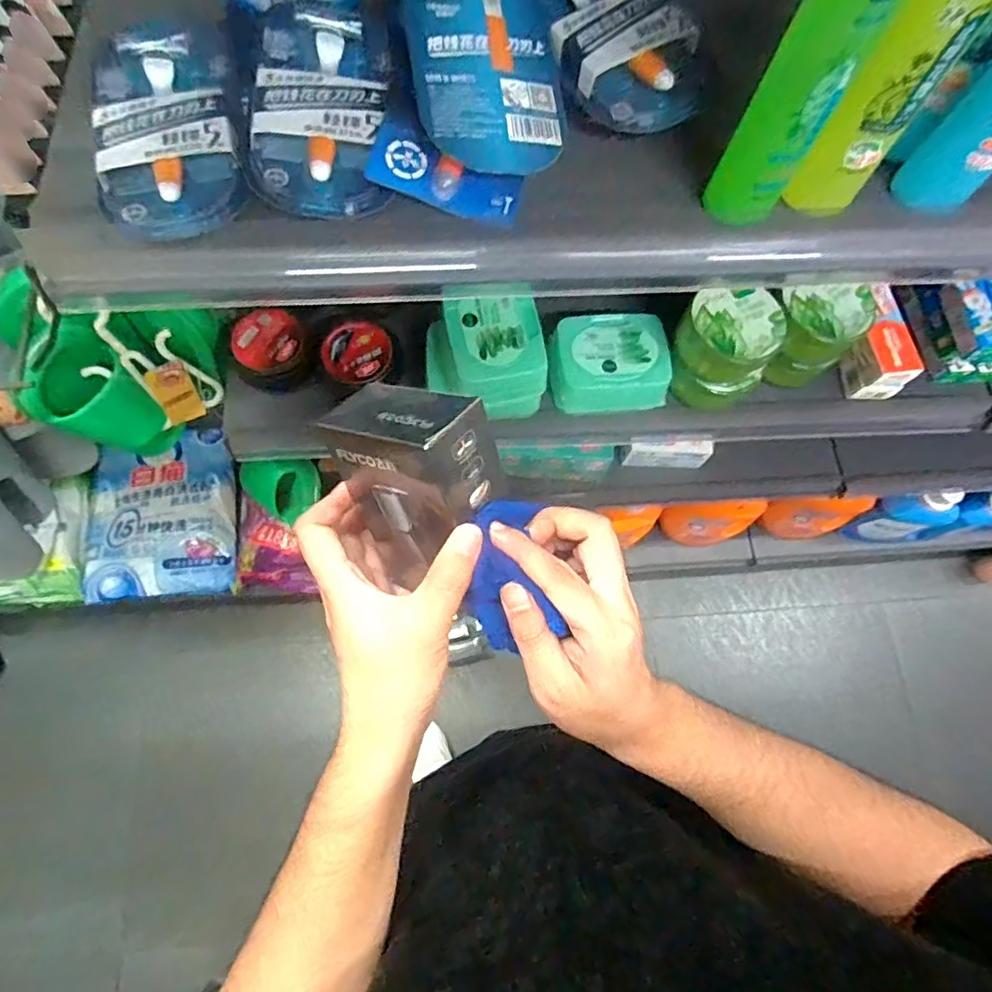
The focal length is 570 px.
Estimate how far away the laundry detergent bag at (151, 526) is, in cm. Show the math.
Opposite edges: (189, 428), (189, 596)
Actual span ≈ 35.7 cm
Apparent span = 596 - 428 = 168 px
Depth = focal length · actual span / apparent span = 570 · 35.7 / 168 = 121.1 cm
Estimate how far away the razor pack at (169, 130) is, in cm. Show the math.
Opposite edges: (169, 20), (169, 241)
Actual span ≈ 14.7 cm
Apparent span = 241 - 20 = 221 px
Depth = focal length · actual span / apparent span = 570 · 14.7 / 221 = 37.9 cm
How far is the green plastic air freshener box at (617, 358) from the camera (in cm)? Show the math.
Opposite edges: (549, 365), (672, 365)
Actual span ≈ 13.5 cm
Apparent span = 672 - 549 = 123 px
Depth = focal length · actual span / apparent span = 570 · 13.5 / 123 = 62.6 cm
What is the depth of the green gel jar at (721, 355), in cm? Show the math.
Opposite edges: (722, 287), (722, 408)
Actual span ≈ 12.9 cm
Apparent span = 408 - 287 = 121 px
Depth = focal length · actual span / apparent span = 570 · 12.9 / 121 = 60.8 cm
